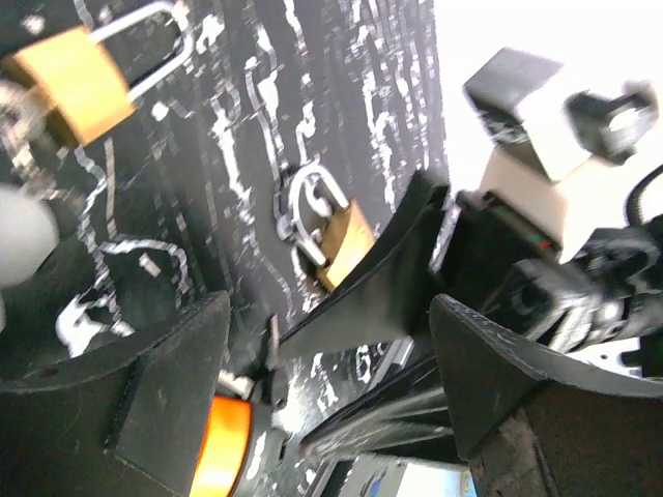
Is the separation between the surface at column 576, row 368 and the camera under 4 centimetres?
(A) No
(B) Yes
(A) No
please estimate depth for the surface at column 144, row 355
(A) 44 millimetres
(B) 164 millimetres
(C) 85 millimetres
(C) 85 millimetres
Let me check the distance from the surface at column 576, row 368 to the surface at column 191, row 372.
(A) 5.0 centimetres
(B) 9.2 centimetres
(B) 9.2 centimetres
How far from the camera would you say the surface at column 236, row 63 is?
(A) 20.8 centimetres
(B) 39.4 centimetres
(A) 20.8 centimetres
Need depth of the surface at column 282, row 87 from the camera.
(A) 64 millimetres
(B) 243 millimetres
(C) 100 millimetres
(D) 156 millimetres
(B) 243 millimetres
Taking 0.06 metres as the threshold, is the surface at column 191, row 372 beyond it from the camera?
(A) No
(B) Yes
(B) Yes
